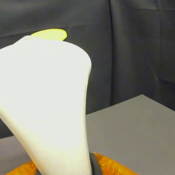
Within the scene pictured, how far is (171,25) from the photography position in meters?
0.646

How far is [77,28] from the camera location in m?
0.752

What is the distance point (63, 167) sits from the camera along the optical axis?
100mm

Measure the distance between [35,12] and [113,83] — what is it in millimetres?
645

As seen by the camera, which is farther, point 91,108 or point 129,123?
point 91,108

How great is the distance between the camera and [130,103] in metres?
0.469

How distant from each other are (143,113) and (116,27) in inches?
24.96

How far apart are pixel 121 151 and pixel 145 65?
64.8 centimetres

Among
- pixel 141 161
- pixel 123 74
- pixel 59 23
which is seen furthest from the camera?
pixel 123 74

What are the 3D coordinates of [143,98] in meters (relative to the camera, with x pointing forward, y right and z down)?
(0.483, 0.175, 0.040)

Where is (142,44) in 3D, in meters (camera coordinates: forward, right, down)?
(0.798, 0.298, -0.258)

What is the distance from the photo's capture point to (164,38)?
0.701 m

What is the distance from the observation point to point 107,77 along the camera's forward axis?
3.120 feet

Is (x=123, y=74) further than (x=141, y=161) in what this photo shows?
Yes

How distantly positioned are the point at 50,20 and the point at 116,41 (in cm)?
39.4

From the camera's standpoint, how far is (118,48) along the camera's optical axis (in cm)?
87.9

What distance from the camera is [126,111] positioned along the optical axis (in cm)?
43.5

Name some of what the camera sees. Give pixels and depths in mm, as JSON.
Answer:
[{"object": "bare grey table", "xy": [159, 140], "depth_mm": 303}]
